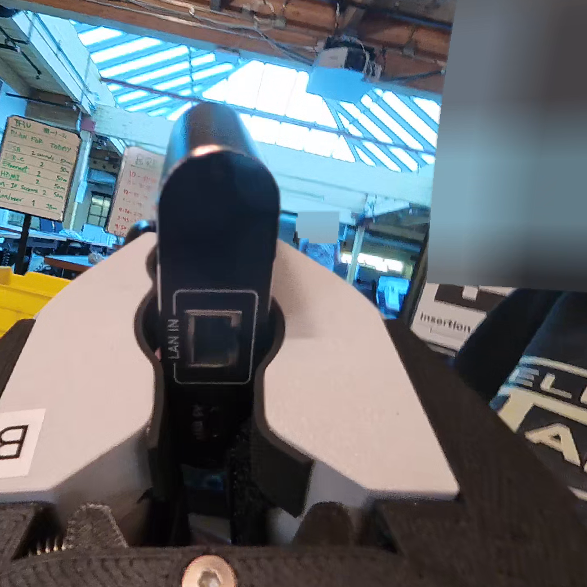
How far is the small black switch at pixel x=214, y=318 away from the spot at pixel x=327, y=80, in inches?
About 168.8 inches.
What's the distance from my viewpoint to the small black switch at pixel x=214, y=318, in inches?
About 3.6 inches.
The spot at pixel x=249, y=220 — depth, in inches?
About 3.2 inches.
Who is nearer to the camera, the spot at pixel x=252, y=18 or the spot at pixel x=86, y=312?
The spot at pixel x=86, y=312.
